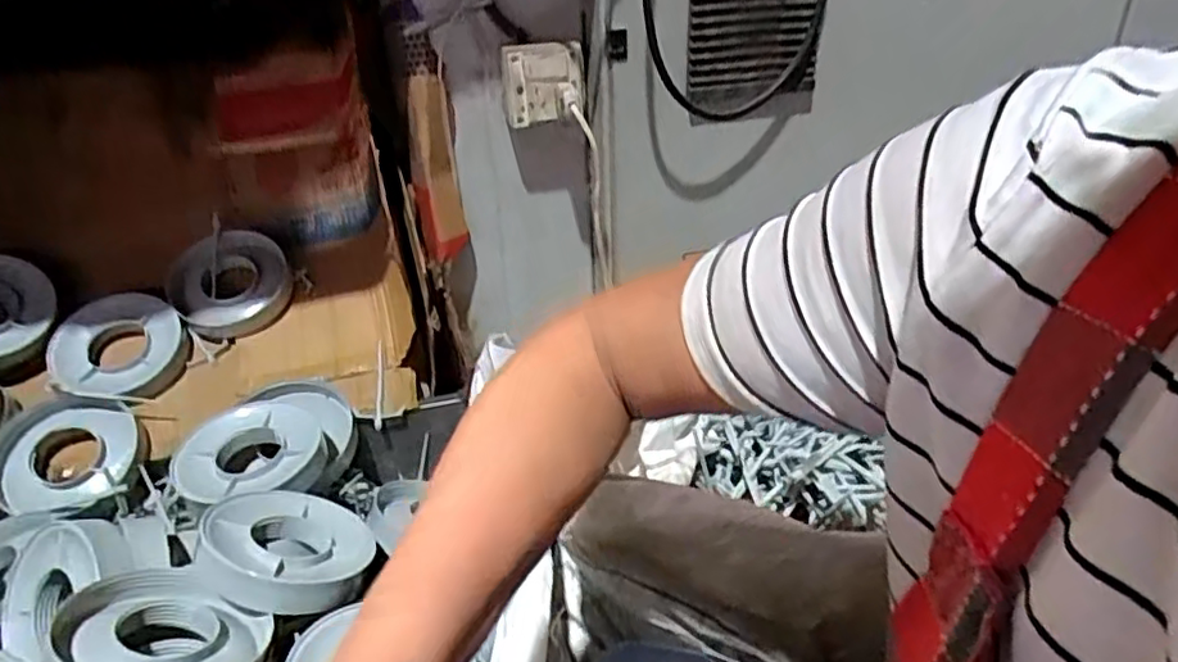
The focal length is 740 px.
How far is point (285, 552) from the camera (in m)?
0.702
